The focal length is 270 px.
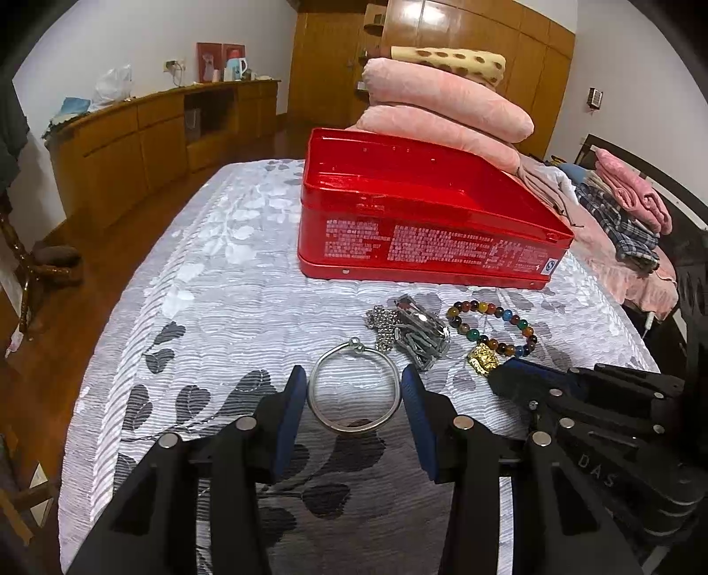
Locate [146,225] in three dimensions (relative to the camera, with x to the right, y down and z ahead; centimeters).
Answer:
(-101.7, -37.1, 101.0)

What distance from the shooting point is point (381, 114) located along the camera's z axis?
2.614ft

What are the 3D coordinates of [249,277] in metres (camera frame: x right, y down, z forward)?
(-0.075, -0.017, 0.184)

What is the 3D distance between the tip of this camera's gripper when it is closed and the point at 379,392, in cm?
2.1

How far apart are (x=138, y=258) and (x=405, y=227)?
46.25 inches

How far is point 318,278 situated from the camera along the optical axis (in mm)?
195

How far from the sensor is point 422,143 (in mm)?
326

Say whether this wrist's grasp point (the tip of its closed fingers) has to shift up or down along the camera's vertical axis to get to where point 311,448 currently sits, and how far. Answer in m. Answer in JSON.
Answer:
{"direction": "down", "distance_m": 0.033}

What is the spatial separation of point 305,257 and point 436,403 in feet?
0.43

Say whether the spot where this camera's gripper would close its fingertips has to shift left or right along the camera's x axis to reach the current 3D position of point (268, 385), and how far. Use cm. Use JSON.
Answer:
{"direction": "left", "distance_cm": 4.4}

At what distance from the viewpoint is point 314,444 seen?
0.11 metres

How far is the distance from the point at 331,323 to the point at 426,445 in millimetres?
102

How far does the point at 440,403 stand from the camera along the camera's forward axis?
0.09 m

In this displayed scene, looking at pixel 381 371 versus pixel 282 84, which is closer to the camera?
pixel 381 371

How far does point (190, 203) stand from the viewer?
26.1 cm

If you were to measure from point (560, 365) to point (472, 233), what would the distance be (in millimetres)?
128

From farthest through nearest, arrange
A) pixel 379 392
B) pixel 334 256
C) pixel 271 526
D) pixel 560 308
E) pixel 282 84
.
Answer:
1. pixel 282 84
2. pixel 560 308
3. pixel 334 256
4. pixel 379 392
5. pixel 271 526

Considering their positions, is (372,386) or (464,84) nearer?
(372,386)

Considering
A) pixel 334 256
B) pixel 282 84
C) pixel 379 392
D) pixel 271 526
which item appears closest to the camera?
pixel 271 526

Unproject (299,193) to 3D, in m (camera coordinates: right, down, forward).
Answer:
(-0.062, -0.124, 0.292)

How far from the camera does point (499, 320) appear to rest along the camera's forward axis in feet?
0.63

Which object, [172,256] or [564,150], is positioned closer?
[172,256]

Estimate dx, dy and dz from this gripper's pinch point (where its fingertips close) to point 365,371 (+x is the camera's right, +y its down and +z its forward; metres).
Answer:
(0.006, 0.004, 0.016)

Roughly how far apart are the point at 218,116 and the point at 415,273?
2.32 meters

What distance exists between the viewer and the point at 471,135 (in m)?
0.78

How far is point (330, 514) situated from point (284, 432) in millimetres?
54

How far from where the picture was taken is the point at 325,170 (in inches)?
13.48
